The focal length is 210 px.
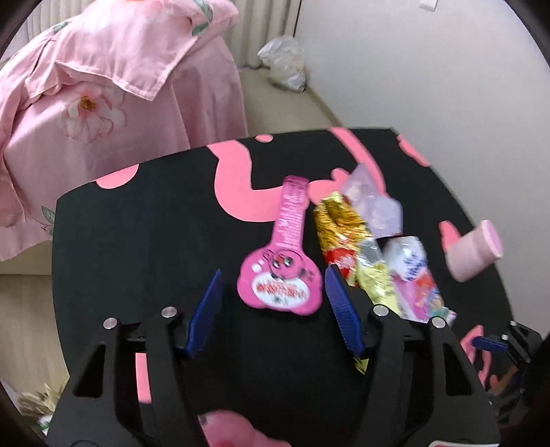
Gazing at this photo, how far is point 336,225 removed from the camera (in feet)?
0.460

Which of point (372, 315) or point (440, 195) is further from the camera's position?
point (440, 195)

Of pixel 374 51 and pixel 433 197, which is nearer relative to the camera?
pixel 433 197

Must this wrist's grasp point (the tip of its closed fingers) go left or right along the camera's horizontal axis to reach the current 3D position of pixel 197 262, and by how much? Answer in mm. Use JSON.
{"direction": "left", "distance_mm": 51}

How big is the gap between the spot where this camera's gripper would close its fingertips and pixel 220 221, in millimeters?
58

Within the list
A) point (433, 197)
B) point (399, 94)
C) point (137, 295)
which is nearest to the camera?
point (137, 295)

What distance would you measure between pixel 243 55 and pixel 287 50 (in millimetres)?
526

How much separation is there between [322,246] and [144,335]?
0.390ft

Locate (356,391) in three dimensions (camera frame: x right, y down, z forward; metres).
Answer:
(0.059, 0.120, 0.102)

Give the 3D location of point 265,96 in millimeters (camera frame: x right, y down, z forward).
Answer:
(-50, -856, 1299)

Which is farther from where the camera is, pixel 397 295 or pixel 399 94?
pixel 399 94

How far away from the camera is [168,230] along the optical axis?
0.474 feet

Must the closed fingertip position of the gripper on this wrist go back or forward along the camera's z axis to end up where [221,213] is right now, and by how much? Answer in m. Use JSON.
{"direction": "forward", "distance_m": 0.031}

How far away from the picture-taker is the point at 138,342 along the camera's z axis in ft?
0.196

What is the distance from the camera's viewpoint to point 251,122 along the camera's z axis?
1106 mm

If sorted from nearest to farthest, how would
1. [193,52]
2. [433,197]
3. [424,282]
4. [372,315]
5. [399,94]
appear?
1. [372,315]
2. [424,282]
3. [193,52]
4. [433,197]
5. [399,94]

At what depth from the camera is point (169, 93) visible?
7.19 inches

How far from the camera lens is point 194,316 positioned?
0.073m

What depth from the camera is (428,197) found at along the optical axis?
0.791ft

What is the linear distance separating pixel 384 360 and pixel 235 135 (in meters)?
0.373

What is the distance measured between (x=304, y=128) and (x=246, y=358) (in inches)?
47.51

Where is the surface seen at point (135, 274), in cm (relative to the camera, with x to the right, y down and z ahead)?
(-9.5, 3.9, 12.1)

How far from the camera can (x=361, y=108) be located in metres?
0.921

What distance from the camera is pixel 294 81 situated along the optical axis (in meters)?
1.317

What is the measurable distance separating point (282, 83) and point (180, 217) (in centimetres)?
156.5

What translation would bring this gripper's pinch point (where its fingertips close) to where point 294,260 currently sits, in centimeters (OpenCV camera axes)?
(1.4, -0.8, 0.2)

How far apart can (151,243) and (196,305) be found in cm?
8.2
